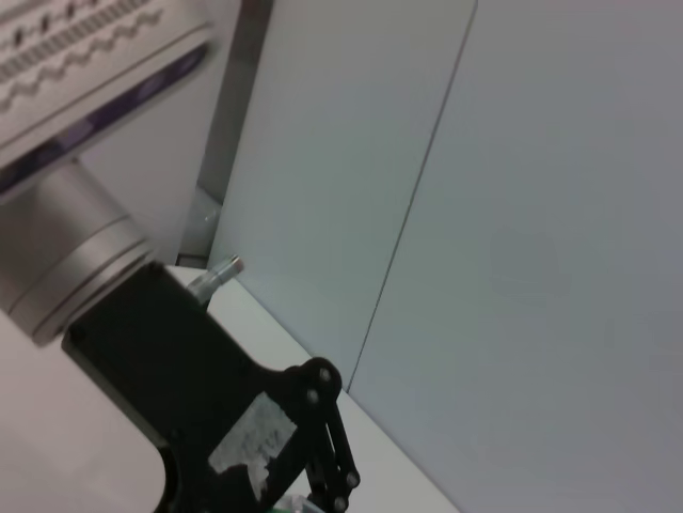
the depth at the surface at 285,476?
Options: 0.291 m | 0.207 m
0.207 m
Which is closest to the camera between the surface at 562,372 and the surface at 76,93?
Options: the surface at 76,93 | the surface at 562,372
the surface at 76,93
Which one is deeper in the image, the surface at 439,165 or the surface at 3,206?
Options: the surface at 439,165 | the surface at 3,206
the surface at 439,165
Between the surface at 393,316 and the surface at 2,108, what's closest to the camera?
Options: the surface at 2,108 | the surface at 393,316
the surface at 2,108
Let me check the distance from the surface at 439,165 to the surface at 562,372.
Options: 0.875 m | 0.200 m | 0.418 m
0.200 m
